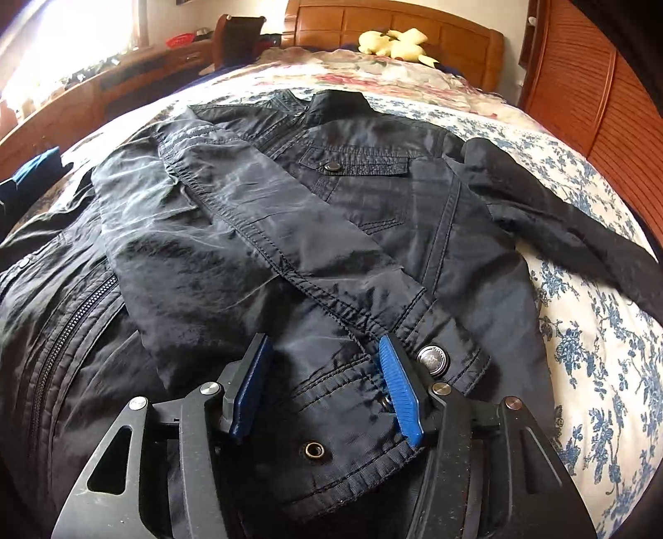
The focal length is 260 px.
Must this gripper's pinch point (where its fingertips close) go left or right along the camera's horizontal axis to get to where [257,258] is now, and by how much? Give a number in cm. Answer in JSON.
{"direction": "left", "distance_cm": 3.8}

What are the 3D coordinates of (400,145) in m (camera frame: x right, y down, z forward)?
(0.089, -0.152, 0.264)

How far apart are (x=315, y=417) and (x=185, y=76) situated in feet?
5.962

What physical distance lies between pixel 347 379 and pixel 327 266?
0.062m

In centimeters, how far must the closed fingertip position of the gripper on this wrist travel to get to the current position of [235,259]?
6.8

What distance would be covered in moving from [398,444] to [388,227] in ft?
0.438

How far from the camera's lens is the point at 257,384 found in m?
0.087

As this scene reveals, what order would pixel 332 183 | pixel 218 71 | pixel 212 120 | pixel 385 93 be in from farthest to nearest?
pixel 218 71 > pixel 385 93 > pixel 212 120 > pixel 332 183

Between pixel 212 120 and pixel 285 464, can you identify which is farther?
pixel 212 120

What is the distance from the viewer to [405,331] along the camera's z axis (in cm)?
11.3

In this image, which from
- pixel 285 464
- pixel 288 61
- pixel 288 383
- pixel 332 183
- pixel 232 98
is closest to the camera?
pixel 285 464

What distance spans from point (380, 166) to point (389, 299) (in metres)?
0.168

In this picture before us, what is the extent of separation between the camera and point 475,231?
6.28 inches

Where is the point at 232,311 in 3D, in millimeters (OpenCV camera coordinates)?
(-45, 17, 117)

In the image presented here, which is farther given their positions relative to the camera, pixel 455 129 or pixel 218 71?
pixel 218 71

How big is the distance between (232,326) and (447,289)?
0.116 metres

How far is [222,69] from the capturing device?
843 millimetres

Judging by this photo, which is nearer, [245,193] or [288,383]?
[288,383]

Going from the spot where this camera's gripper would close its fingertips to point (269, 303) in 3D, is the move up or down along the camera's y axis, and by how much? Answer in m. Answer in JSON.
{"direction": "up", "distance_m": 0.022}

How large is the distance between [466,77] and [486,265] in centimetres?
168.4

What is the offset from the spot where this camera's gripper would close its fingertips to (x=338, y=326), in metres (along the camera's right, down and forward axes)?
(0.005, -0.012, -0.010)

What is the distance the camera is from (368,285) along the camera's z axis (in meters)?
0.129

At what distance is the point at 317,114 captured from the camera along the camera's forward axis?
322 mm

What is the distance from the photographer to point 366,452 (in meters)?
0.078

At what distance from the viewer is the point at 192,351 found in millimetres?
95

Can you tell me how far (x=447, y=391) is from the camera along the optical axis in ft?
0.231

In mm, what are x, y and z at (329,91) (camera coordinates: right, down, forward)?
(7, -281, 318)
